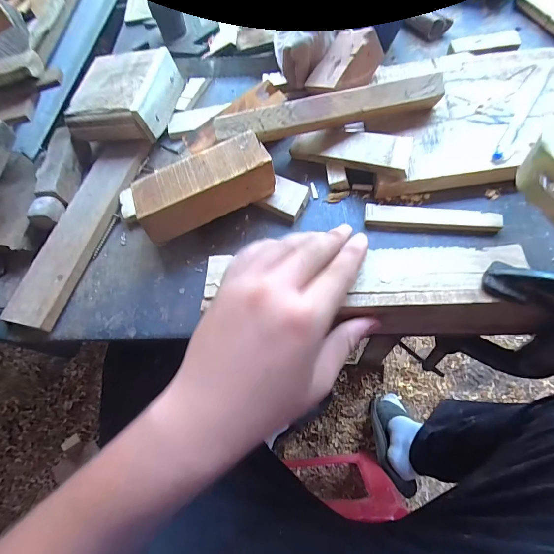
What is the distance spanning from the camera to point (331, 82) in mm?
317

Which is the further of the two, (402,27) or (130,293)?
(402,27)

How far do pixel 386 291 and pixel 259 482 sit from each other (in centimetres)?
24.5

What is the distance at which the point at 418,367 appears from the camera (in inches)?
35.04

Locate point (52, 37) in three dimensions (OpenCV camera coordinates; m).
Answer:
(-0.307, -0.328, 0.452)

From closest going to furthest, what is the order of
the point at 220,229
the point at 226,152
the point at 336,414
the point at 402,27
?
the point at 226,152, the point at 220,229, the point at 402,27, the point at 336,414

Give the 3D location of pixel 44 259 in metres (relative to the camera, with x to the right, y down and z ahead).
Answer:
(-0.214, -0.017, 0.304)

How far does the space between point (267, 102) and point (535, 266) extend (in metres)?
0.278

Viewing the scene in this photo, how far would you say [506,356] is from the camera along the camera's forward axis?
0.895ft

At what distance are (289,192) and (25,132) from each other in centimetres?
33.6

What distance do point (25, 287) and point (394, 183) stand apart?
1.107 ft

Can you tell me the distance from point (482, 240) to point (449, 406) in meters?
0.529

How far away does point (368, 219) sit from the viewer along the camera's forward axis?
0.290 meters

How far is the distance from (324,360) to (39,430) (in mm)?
964

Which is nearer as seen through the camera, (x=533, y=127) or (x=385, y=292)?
(x=385, y=292)

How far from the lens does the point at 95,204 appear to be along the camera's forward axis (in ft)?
1.075

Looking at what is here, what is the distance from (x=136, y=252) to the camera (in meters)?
0.312

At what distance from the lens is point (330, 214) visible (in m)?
0.305

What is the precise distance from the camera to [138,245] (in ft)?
1.031

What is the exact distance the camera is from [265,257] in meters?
0.206

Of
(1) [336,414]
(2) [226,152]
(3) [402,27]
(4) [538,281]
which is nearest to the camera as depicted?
(4) [538,281]

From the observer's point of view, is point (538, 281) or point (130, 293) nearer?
point (538, 281)

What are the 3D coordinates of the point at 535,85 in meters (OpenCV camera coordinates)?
(0.244, -0.180, 0.311)
